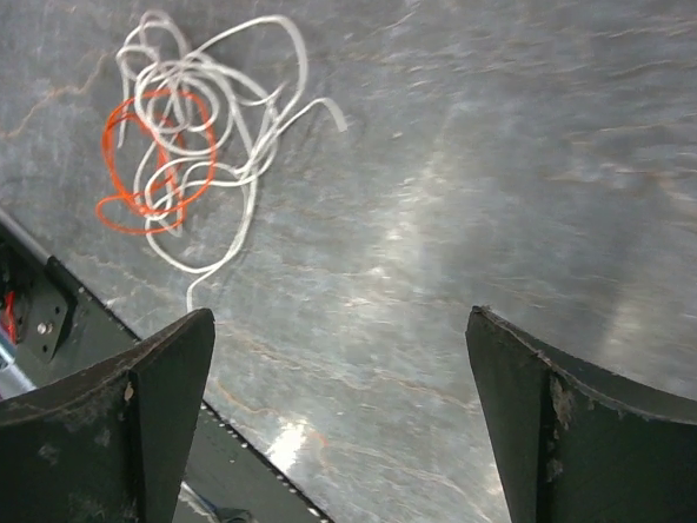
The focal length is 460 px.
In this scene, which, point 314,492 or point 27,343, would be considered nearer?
point 314,492

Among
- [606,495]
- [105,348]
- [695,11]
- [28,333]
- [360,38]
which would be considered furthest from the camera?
[28,333]

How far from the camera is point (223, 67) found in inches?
11.06

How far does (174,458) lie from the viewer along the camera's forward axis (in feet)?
0.38

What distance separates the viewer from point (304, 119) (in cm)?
26.8

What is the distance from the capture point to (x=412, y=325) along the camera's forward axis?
0.813 feet

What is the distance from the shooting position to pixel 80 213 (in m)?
0.37

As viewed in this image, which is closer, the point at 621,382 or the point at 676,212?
the point at 621,382

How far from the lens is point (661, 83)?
0.628 ft

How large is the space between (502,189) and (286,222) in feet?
0.41

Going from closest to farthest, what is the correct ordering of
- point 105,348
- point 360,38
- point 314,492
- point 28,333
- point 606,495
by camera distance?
1. point 606,495
2. point 360,38
3. point 314,492
4. point 105,348
5. point 28,333

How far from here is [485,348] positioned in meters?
0.13

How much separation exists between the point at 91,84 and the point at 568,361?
15.08 inches

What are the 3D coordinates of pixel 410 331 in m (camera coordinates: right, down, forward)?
(0.033, 0.038, 0.249)

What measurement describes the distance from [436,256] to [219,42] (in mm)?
194

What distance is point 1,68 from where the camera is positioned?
40.0 cm

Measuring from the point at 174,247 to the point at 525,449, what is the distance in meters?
0.28

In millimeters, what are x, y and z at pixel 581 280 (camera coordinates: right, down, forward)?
(106, 9, 210)

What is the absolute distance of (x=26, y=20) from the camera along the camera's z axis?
1.242ft

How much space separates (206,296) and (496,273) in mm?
190

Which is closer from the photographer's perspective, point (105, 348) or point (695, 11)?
point (695, 11)

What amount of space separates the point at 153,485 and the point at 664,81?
233mm

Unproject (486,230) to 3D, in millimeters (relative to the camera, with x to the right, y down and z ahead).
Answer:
(68, -15, 227)
